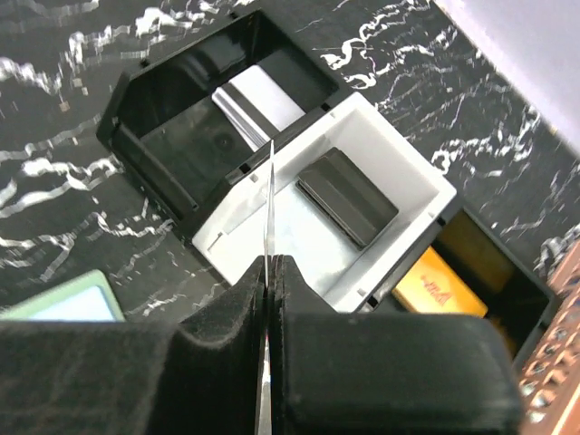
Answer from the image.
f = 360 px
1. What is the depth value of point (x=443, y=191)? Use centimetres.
Approximately 29.0 centimetres.
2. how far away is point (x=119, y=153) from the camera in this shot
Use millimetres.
Approximately 292 millimetres.
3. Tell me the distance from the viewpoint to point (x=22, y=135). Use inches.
Approximately 12.1 inches.
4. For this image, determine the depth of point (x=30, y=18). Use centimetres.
Approximately 34.3 centimetres.
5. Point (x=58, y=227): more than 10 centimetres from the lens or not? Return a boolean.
True
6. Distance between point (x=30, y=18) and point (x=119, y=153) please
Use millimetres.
Approximately 187 millimetres.
